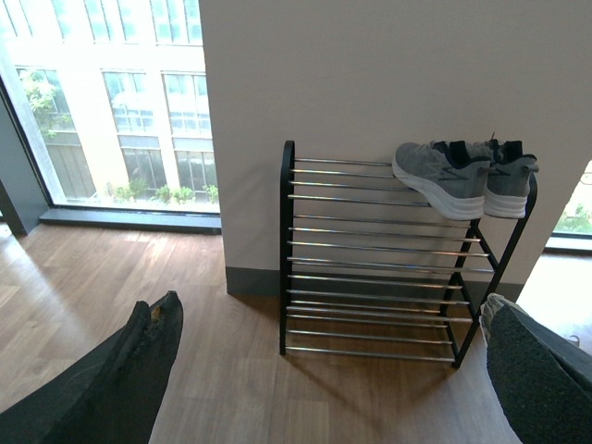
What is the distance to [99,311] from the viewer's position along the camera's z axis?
114.7 cm

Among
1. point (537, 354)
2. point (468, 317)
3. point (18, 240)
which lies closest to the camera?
point (537, 354)

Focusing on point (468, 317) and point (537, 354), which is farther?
point (468, 317)

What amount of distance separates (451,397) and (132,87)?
133.7cm

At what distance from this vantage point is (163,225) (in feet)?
4.74

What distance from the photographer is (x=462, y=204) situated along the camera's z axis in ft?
2.07

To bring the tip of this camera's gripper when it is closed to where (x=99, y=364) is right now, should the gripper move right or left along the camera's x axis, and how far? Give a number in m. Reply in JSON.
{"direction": "left", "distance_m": 0.047}

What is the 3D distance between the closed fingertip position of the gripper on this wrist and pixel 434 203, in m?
0.62

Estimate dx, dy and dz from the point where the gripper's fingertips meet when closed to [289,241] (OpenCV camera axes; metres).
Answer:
(-0.022, 0.013, 0.757)

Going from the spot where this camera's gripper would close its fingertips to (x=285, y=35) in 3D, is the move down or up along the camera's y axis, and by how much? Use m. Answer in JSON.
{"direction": "up", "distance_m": 0.403}

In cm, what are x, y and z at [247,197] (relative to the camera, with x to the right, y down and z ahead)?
(-12.7, -7.8, 97.2)

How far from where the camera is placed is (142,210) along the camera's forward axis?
152.1 cm

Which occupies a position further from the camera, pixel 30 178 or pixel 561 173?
pixel 30 178

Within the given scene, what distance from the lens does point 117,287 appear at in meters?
1.23

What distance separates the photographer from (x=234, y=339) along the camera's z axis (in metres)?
1.05

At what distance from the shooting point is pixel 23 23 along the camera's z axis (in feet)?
3.77

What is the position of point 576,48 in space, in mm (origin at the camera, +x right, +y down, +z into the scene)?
(547, -347, 713)

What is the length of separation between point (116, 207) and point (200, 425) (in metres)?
1.01

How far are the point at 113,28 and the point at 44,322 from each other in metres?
0.93

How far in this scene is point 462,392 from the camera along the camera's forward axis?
35.59 inches

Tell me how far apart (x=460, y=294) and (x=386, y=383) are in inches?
14.13

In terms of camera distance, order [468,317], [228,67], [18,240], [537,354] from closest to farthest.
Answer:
[537,354], [228,67], [468,317], [18,240]

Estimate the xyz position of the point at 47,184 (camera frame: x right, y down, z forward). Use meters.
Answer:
(-0.978, -0.168, 1.443)

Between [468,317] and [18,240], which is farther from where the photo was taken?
[18,240]

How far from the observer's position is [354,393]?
2.973ft

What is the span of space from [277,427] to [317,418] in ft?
0.31

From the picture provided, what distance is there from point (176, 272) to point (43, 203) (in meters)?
0.68
